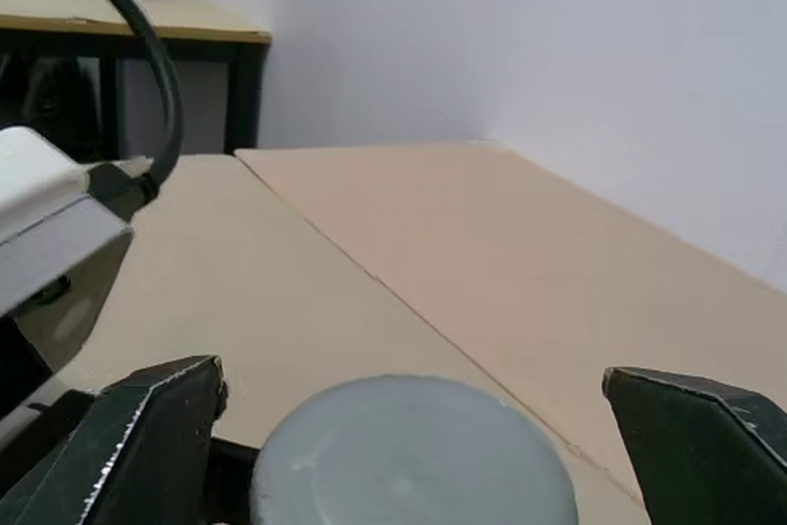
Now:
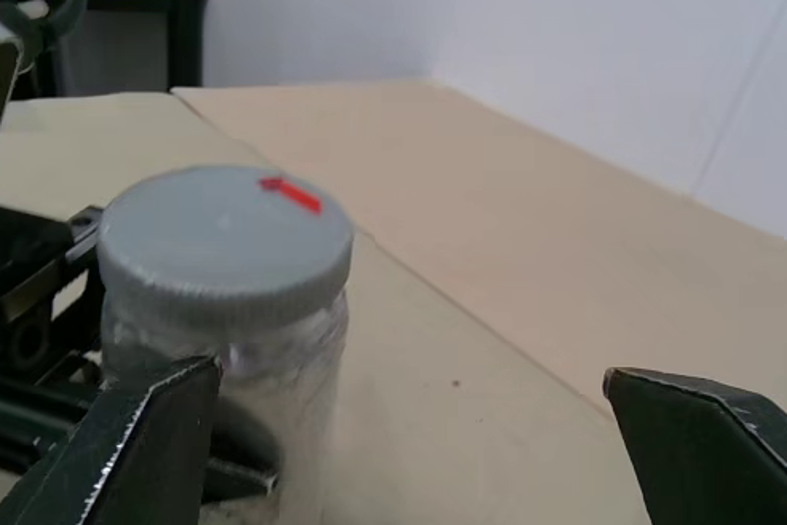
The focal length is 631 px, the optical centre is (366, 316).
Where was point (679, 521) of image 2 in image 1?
on the gripper
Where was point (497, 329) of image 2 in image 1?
[570, 441]
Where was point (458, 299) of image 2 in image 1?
[528, 403]
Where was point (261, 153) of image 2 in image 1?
[322, 226]
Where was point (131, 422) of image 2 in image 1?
on the gripper
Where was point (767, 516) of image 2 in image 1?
on the gripper
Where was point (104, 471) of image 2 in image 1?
on the gripper
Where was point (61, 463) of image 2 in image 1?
on the gripper
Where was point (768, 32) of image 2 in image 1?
out of view
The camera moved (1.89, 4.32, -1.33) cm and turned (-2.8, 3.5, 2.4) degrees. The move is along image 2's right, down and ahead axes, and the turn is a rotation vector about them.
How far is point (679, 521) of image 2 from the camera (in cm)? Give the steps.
Same point in image 1: it moves with the camera, so can't triangulate
Depth by eye ≈ 8.2 cm
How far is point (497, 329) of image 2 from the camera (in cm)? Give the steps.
Same point in image 1: (570, 441)
Lens distortion: small
Corrected for the turn = (570, 441) rotated by (2.8, -3.5, -2.4) degrees = (531, 400)
Shift in y = 400 - 329 = 71 px
Pixels from centre = 400 - 316 = 84 px
Depth = (focal length × move down - pixels from centre × move ahead) / shift = (631 × 4.32 - 84 × (-1.33)) / 71 = (2725.92 - (-111.72)) / 71 = 2837.64 / 71 = 40.0 cm
